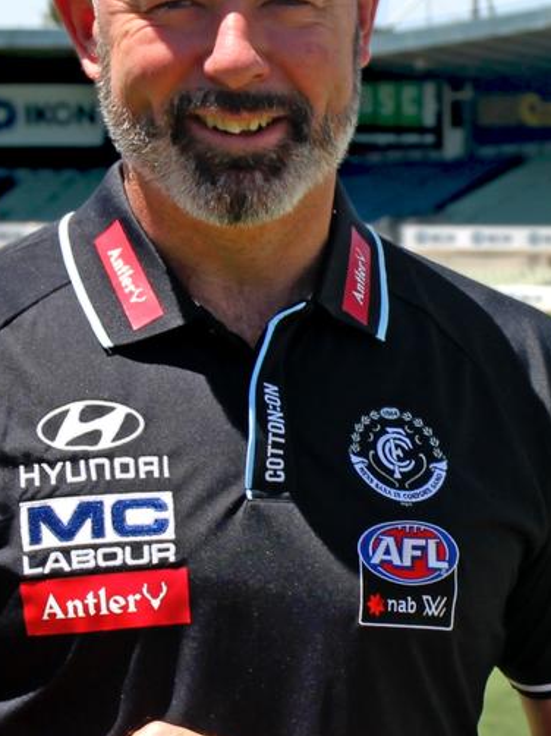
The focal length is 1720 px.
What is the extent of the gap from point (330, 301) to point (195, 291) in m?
0.16

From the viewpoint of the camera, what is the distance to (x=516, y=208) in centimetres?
4471

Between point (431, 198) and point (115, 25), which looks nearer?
point (115, 25)

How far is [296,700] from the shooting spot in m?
1.82

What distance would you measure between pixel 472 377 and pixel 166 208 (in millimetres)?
409

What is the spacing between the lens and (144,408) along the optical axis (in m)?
1.88

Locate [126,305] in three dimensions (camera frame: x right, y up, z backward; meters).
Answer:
(-0.17, 0.07, -1.93)

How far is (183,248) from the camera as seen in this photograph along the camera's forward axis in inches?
79.1

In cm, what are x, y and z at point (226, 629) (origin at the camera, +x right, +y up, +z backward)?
(-5, -28, -181)

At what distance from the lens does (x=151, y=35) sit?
189 cm

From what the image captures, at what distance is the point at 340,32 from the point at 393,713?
76cm

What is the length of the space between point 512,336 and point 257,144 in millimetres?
414

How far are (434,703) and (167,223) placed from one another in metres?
0.63

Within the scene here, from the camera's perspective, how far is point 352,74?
1996 millimetres

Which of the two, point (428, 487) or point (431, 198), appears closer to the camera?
point (428, 487)

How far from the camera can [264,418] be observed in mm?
1888

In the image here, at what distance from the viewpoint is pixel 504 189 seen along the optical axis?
4643cm

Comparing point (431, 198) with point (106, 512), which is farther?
point (431, 198)

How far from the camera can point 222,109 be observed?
6.17 ft

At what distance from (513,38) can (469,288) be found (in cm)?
4196

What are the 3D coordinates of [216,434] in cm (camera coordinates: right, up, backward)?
(-6, -7, -187)
